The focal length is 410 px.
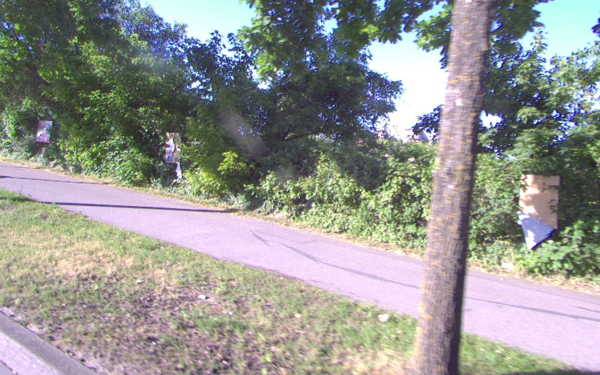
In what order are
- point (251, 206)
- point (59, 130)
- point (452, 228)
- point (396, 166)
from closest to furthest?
point (452, 228) < point (396, 166) < point (251, 206) < point (59, 130)

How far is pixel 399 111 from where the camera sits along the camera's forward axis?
10894 mm

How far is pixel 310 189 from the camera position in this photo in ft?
30.9

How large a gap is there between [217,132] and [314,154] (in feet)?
8.83

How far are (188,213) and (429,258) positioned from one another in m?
5.44

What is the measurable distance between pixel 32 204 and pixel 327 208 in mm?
6064

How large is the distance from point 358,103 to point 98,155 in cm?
895

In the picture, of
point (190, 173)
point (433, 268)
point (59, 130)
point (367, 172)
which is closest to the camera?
point (433, 268)

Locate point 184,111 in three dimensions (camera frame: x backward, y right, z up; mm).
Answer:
(-12991, -3561, 2291)

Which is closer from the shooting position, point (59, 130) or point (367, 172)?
point (367, 172)

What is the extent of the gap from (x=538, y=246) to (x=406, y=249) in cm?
229

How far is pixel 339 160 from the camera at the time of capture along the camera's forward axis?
9.40 m

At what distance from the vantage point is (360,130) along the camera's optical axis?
36.6 feet

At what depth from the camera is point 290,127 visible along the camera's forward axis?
1128 centimetres

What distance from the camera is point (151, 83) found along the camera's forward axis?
13.2 metres

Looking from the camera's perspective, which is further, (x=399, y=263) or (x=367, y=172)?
(x=367, y=172)

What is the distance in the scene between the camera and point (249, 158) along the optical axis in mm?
10595

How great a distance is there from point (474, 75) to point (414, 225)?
5932 mm

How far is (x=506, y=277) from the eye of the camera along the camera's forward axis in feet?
21.3

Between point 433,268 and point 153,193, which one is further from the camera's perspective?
point 153,193

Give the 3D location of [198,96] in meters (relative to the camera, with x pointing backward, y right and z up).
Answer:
(-14.62, -3.53, 3.09)

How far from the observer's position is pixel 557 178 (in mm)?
6551

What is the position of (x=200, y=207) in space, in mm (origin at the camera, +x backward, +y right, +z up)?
(-10476, -2470, -478)
